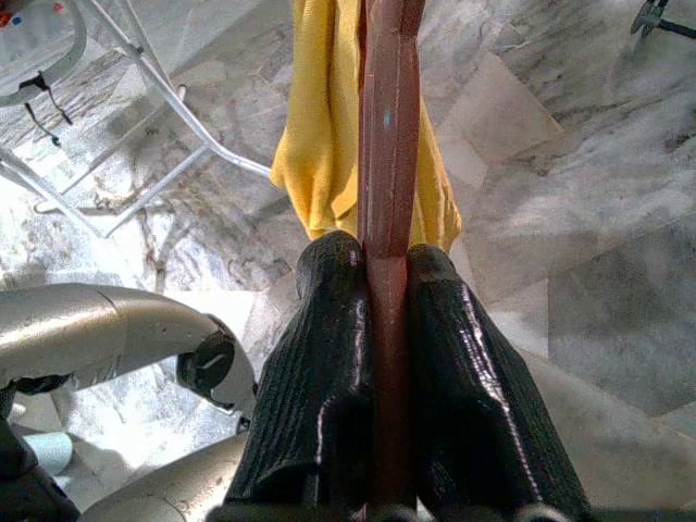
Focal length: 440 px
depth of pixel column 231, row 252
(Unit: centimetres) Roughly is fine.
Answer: 105 cm
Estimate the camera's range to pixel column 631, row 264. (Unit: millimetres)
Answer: 882 mm
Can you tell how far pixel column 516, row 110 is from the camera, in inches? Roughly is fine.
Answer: 42 in
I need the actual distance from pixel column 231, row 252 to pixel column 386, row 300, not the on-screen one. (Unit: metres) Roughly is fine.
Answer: 1.02 m
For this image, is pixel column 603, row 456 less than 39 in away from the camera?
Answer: Yes
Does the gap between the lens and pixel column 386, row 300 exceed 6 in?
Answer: No
